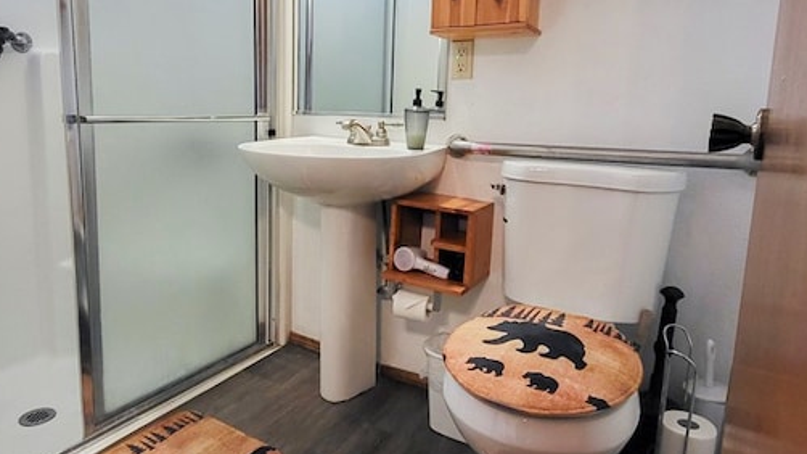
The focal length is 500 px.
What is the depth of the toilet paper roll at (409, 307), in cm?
157.6
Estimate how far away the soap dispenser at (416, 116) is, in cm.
154.2
